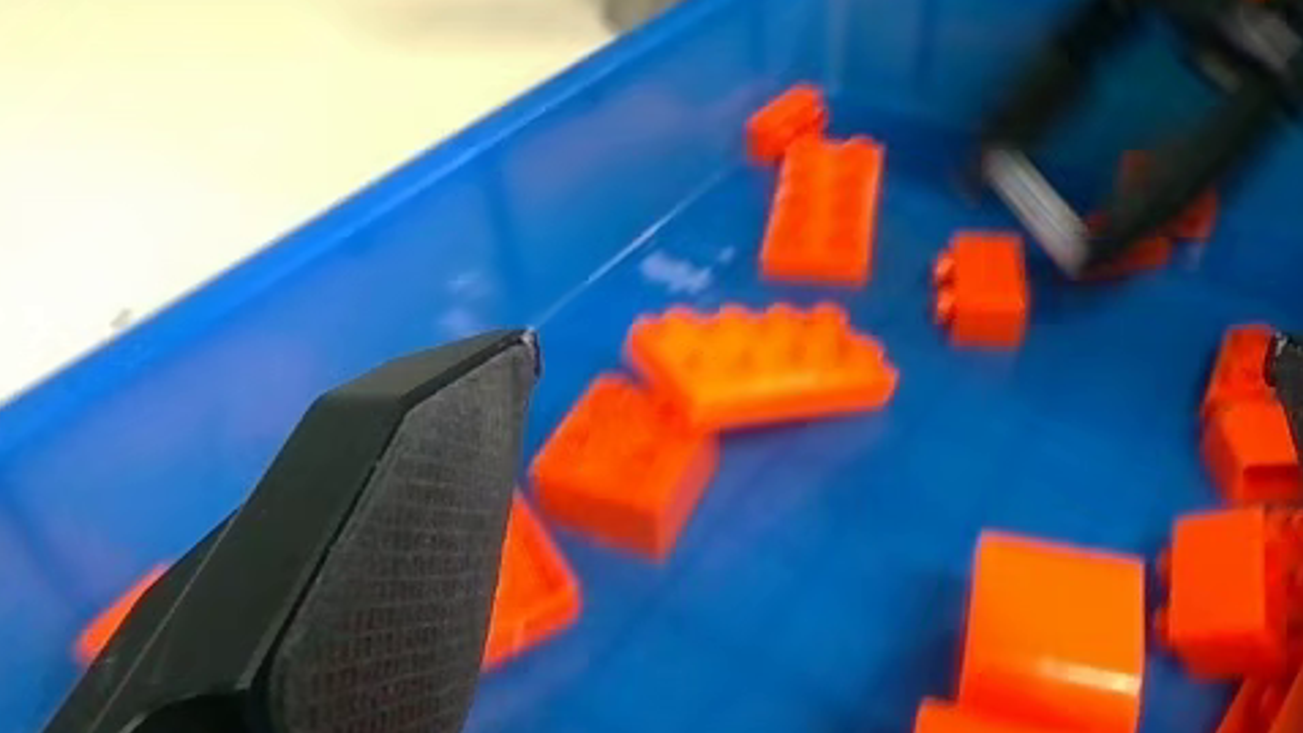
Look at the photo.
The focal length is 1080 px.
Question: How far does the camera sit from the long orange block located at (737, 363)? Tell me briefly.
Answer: Approximately 24.1 centimeters.

